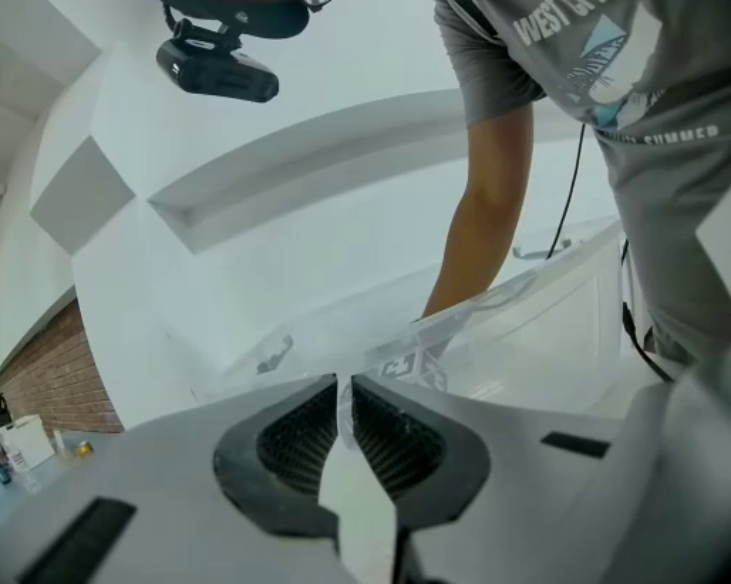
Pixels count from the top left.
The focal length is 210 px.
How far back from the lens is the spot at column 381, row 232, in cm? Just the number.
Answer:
55.9
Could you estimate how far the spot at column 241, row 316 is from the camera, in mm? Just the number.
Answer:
553
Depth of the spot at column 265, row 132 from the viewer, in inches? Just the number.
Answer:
14.0
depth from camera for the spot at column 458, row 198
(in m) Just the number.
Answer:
0.562
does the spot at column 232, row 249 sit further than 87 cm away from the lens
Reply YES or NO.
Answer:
NO.
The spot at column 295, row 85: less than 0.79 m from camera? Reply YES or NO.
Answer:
YES.
